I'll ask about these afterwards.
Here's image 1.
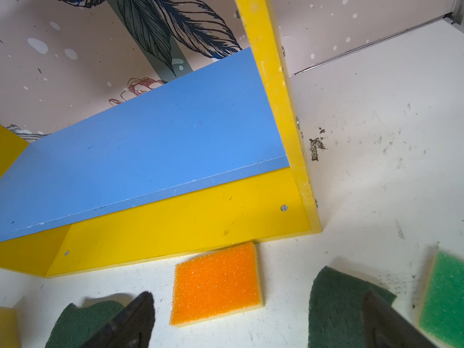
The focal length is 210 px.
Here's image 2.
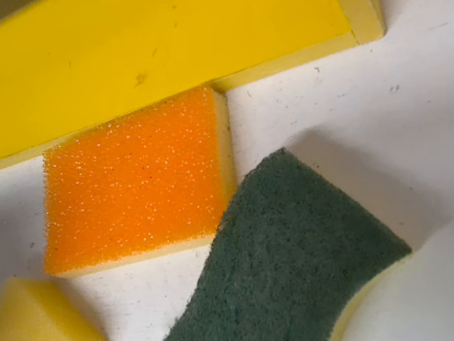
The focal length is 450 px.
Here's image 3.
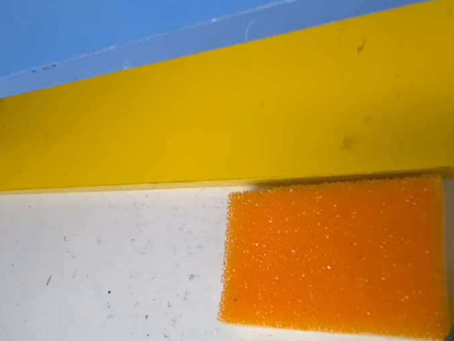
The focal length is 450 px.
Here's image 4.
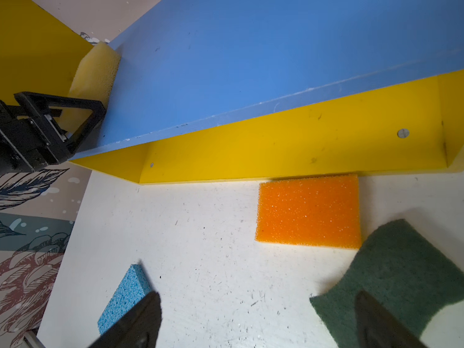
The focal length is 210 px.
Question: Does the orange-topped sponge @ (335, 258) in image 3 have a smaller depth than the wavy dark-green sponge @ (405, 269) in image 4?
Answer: No.

